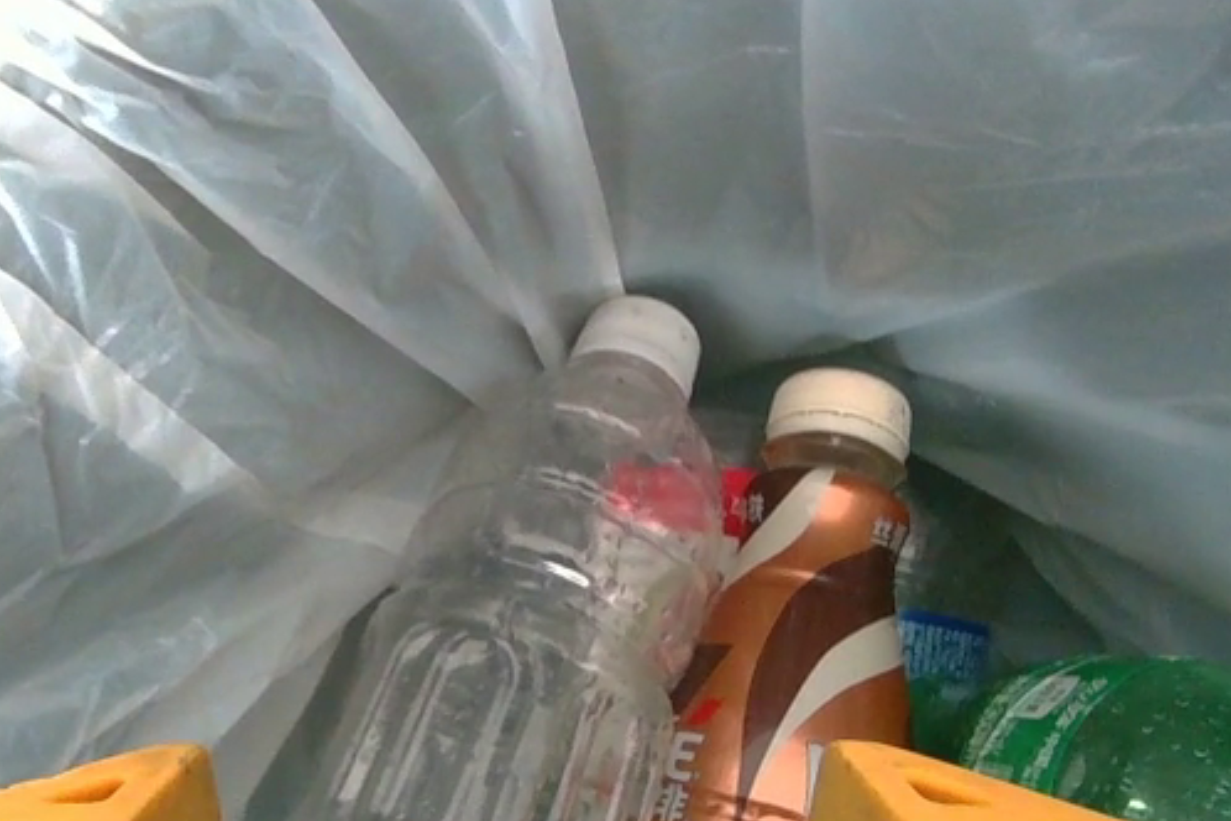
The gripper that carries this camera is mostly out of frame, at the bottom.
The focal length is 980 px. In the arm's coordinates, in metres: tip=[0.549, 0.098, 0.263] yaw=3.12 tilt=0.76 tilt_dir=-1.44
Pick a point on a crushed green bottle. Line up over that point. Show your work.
Crushed green bottle: pixel (1187, 750)
Spot straight below the gripper: (579, 760)
Error right in the image ≈ 0.090 m
Error up in the image ≈ 0.002 m
Image right, in the arm's axes = (cos(yaw), sin(yaw)) = (cos(3.12), sin(3.12)) = (-1.000, 0.022)
Image up, in the arm's axes = (-sin(yaw), cos(yaw)) = (-0.022, -1.000)
Move = error right · image right + error up · image up = 0.090 · (-1.000, 0.022) + 0.002 · (-0.022, -1.000) = (-0.090, 0.000) m
New position = tip + move = (0.549, 0.098) + (-0.090, 0.000) = (0.459, 0.098) m
Length of the move = √((-0.090)² + 0.000²) = 0.090 m
Lined up already (within 0.02 m)? 0.090 ≥ 0.02, so no
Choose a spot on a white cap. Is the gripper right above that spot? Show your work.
White cap: pixel (851, 404)
Spot straight below the gripper: (579, 760)
Error right in the image ≈ 0.059 m
Error up in the image ≈ 0.075 m
Image right, in the arm's axes = (cos(yaw), sin(yaw)) = (cos(3.12), sin(3.12)) = (-1.000, 0.022)
Image up, in the arm's axes = (-sin(yaw), cos(yaw)) = (-0.022, -1.000)
Move = error right · image right + error up · image up = 0.059 · (-1.000, 0.022) + 0.075 · (-0.022, -1.000) = (-0.061, -0.074) m
New position = tip + move = (0.549, 0.098) + (-0.061, -0.074) = (0.488, 0.024) m
Length of the move = √((-0.061)² + (-0.074)²) = 0.096 m
Lined up (within 0.02 m)? 0.096 ≥ 0.02, so no
